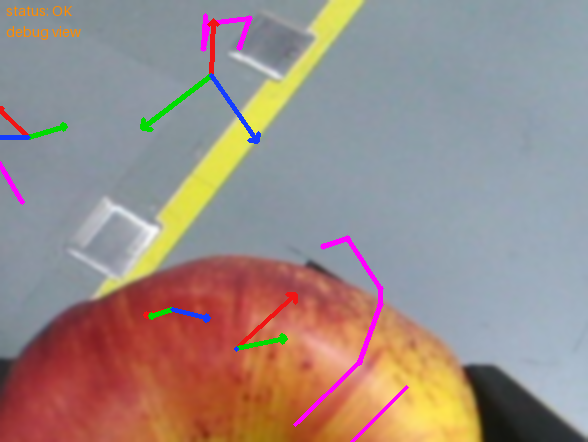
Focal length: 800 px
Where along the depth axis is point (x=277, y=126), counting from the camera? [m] 1.33 m
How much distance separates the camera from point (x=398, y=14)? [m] 1.42 m
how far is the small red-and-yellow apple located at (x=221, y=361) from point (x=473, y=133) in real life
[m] 1.25 m
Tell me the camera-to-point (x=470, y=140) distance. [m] 1.29 m
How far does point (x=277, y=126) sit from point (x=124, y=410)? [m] 1.25 m
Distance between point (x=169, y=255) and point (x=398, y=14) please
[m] 0.59 m
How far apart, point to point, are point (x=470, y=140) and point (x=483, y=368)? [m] 1.21 m
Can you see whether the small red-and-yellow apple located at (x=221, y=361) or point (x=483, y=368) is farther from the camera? point (x=483, y=368)
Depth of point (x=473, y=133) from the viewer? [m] 1.30 m
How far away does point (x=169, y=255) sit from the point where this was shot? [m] 1.23 m
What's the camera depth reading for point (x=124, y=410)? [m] 0.10 m
